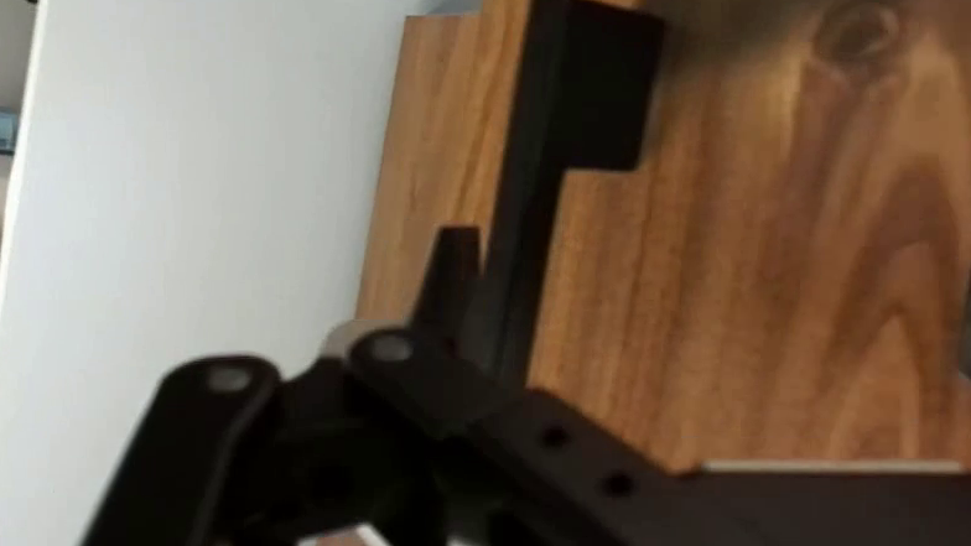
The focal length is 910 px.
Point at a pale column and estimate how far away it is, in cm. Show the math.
Pixel: (245, 16)
Edges: (18, 145), (370, 198)
Apparent size = √((370 - 18)² + (198 - 145)²) = 356 px
True size ≈ 30.8 cm
Distance = focal length · true size / apparent size = 910 · 30.8 / 356 = 78.7 cm
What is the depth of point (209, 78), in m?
0.826
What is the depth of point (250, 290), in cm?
86.5
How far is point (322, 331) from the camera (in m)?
0.903
